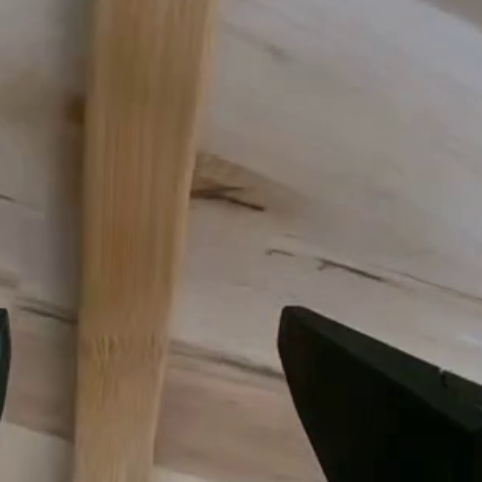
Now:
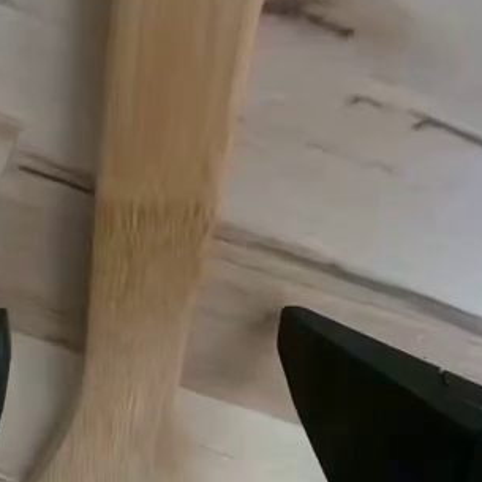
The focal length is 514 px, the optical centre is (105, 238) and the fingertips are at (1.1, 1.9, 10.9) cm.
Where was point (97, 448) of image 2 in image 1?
out of view
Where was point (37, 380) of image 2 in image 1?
[40, 463]
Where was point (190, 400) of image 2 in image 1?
[163, 475]
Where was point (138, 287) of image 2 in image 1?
[113, 395]
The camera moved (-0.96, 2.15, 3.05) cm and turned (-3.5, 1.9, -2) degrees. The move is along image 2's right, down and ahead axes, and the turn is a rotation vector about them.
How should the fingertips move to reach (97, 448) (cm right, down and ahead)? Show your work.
Same point in image 1: out of view, so can't triangulate
Depth ≈ 12.1 cm
Right of the camera = (x − centre x) × depth / focal length = (97 − 105) × 12.1 / 514 = -0.2 cm
Down from the camera = (y − centre y) × depth / focal length = (448 − 238) × 12.1 / 514 = 4.9 cm
Offset = (right, down, depth) − fingertips = (-0.2, 4.9, 12.1) − (1.1, 1.9, 10.9) = (-1.3, 3.0, 1.2) cm
If I closed now, would that point be between the fingertips? no
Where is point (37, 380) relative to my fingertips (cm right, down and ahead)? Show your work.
Same point in image 1: (40, 463)
Lens distortion: small
With the camera's turn undone = (40, 463) rotated by (3.5, -1.9, 2) degrees = (17, 425)
Disparity in y = 425 − 380 = 45 px
Pixels from centre = 425 − 238 = 187 px
Depth = (focal length × move down − pixels from centre × move ahead) / disparity = (514 × 2.15 − 187 × 3.05) / 45 = (1105.1 − 570.35) / 45 = 534.75 / 45 = 11.9 cm
Right of the camera = (x − centre x) × depth / focal length = (37 − 105) × 11.9 / 514 = -1.6 cm
Down from the camera = (y − centre y) × depth / focal length = (380 − 238) × 11.9 / 514 = 3.3 cm
Offset = (right, down, depth) − fingertips = (-1.6, 3.3, 11.9) − (1.1, 1.9, 10.9) = (-2.7, 1.4, 1.0) cm
If I closed now, would that point be between the fingertips? maybe
